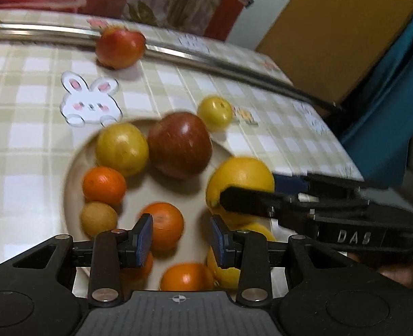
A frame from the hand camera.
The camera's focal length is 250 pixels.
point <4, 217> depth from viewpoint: 14.8 cm.
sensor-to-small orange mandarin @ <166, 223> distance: 17.5 cm.
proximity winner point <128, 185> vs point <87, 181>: Point <87, 181>.
